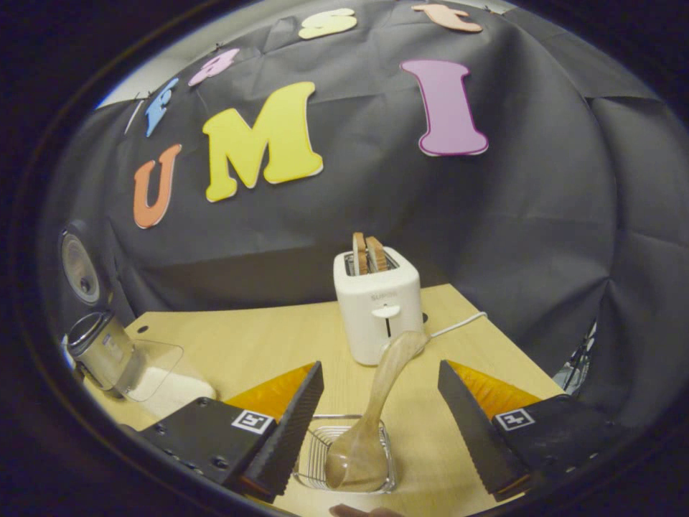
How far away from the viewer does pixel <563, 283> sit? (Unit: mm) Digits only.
387

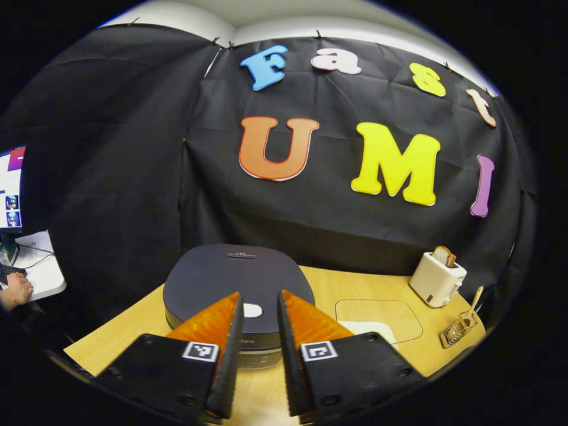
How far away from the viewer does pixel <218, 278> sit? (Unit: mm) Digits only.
232

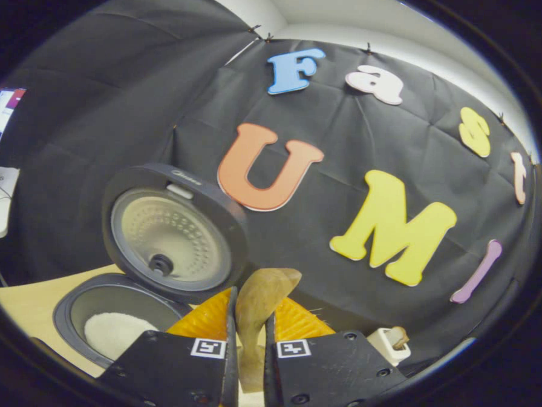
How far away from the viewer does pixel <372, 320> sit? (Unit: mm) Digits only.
472

